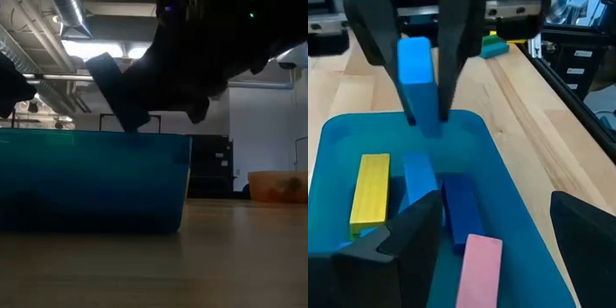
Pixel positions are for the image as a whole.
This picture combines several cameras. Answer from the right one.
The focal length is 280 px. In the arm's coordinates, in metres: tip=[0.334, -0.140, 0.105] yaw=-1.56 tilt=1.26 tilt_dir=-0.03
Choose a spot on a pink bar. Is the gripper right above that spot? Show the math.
Pink bar: pixel (477, 267)
Where the gripper would land: (465, 299)
Offset right in the picture ≈ 0.007 m
Offset up in the picture ≈ 0.019 m
Picture right, in the arm's axes = (cos(yaw), sin(yaw)) = (cos(-1.56), sin(-1.56)) = (0.011, -1.000)
Picture up, in the arm's axes = (-sin(yaw), cos(yaw)) = (1.000, 0.011)
Move = offset right × picture right + offset up × picture up = 0.007 × (0.011, -1.000) + 0.019 × (1.000, 0.011) = (0.019, -0.007) m
Target = tip + move = (0.334, -0.140) + (0.019, -0.007) = (0.353, -0.147) m
Distance to move = √(0.019² + (-0.007)²) = 0.02025 m
Lined up (within 0.02 m)? 0.02025 ≥ 0.02, so no
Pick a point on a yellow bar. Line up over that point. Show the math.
Yellow bar: pixel (370, 190)
Where the gripper would land: (465, 299)
Offset right in the picture ≈ -0.070 m
Offset up in the picture ≈ 0.067 m
Picture right, in the arm's axes = (cos(yaw), sin(yaw)) = (cos(-1.56), sin(-1.56)) = (0.011, -1.000)
Picture up, in the arm's axes = (-sin(yaw), cos(yaw)) = (1.000, 0.011)
Move = offset right × picture right + offset up × picture up = -0.070 × (0.011, -1.000) + 0.067 × (1.000, 0.011) = (0.066, 0.071) m
Target = tip + move = (0.334, -0.140) + (0.066, 0.071) = (0.400, -0.069) m
Distance to move = √(0.066² + 0.071²) = 0.097 m
Lined up to begin with (within 0.02 m)? 0.097 ≥ 0.02, so no
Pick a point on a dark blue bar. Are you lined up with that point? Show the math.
Dark blue bar: pixel (461, 209)
Where the gripper would land: (465, 299)
Offset right in the picture ≈ -0.002 m
Offset up in the picture ≈ 0.076 m
Picture right, in the arm's axes = (cos(yaw), sin(yaw)) = (cos(-1.56), sin(-1.56)) = (0.011, -1.000)
Picture up, in the arm's axes = (-sin(yaw), cos(yaw)) = (1.000, 0.011)
Move = offset right × picture right + offset up × picture up = -0.002 × (0.011, -1.000) + 0.076 × (1.000, 0.011) = (0.076, 0.003) m
Target = tip + move = (0.334, -0.140) + (0.076, 0.003) = (0.410, -0.137) m
Distance to move = √(0.076² + 0.003²) = 0.076 m
Lined up (within 0.02 m)? 0.076 ≥ 0.02, so no
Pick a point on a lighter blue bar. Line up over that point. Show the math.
Lighter blue bar: pixel (417, 178)
Where the gripper would land: (465, 299)
Offset right in the picture ≈ -0.039 m
Offset up in the picture ≈ 0.081 m
Picture right, in the arm's axes = (cos(yaw), sin(yaw)) = (cos(-1.56), sin(-1.56)) = (0.011, -1.000)
Picture up, in the arm's axes = (-sin(yaw), cos(yaw)) = (1.000, 0.011)
Move = offset right × picture right + offset up × picture up = -0.039 × (0.011, -1.000) + 0.081 × (1.000, 0.011) = (0.081, 0.040) m
Target = tip + move = (0.334, -0.140) + (0.081, 0.040) = (0.415, -0.100) m
Distance to move = √(0.081² + 0.040²) = 0.090 m
Lined up to begin with (within 0.02 m)? 0.090 ≥ 0.02, so no
